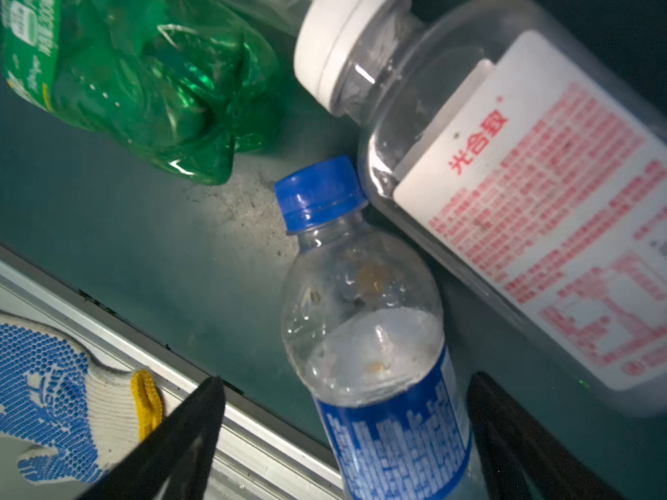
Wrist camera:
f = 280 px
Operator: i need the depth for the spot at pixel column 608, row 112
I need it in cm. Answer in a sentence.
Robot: From the viewpoint of this photo, the spot at pixel column 608, row 112 is 6.5 cm away.
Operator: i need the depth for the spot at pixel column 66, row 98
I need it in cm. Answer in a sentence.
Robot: From the viewpoint of this photo, the spot at pixel column 66, row 98 is 10.4 cm away.
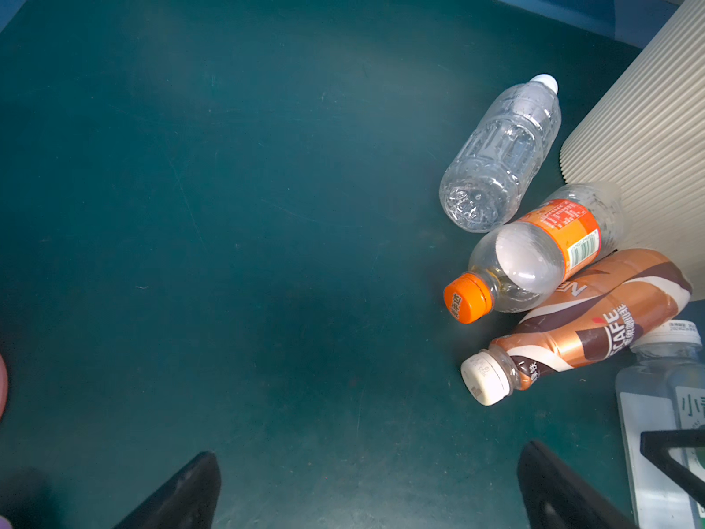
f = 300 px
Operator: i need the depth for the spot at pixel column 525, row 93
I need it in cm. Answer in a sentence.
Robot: From the viewpoint of this photo, the spot at pixel column 525, row 93 is 24.4 cm away.
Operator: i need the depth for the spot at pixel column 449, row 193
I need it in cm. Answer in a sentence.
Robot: From the viewpoint of this photo, the spot at pixel column 449, row 193 is 23.9 cm away.
